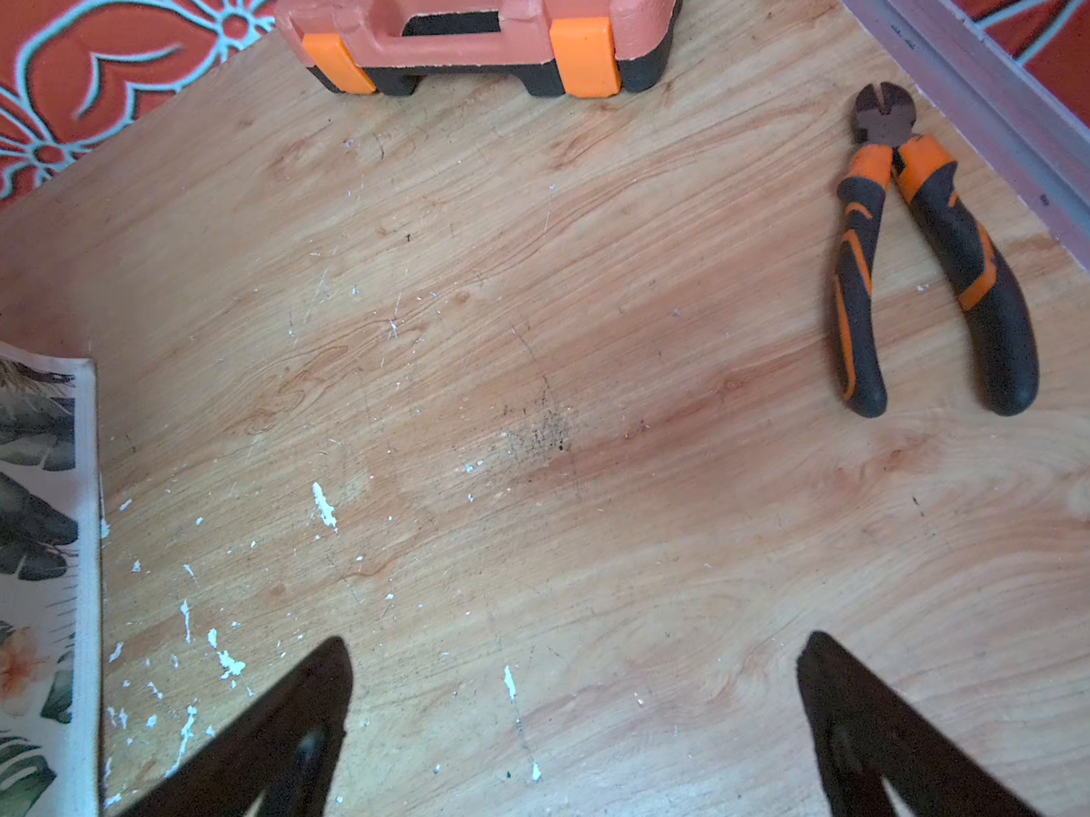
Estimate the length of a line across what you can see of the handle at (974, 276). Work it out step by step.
True size ≈ 12.1 cm
Edge pixels: (918, 136), (1027, 406)
Size in the image = sqrt((1027 - 918)^2 + (406 - 136)^2) = 291 px
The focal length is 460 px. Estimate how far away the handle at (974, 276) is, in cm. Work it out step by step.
Distance = focal length * true size / size in the image = 460 * 12.1 / 291 = 19.1 cm
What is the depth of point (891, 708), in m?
0.074
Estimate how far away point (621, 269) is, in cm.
25.3
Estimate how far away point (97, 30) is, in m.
0.422
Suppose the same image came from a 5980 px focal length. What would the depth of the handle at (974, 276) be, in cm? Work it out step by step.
Distance = focal length * true size / size in the image = 5980 * 12.1 / 291 = 248.7 cm
